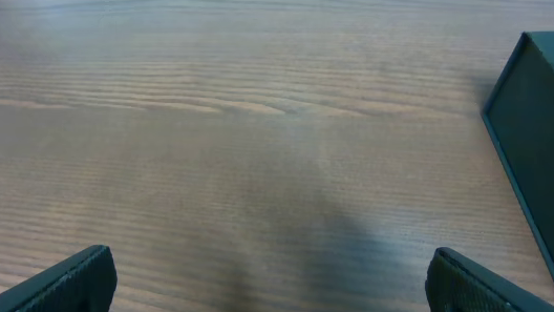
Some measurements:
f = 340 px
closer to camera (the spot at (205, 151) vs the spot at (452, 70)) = the spot at (205, 151)
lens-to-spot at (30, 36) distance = 436 mm
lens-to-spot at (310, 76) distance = 351 mm
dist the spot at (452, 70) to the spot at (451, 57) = 25 mm
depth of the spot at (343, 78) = 345 mm
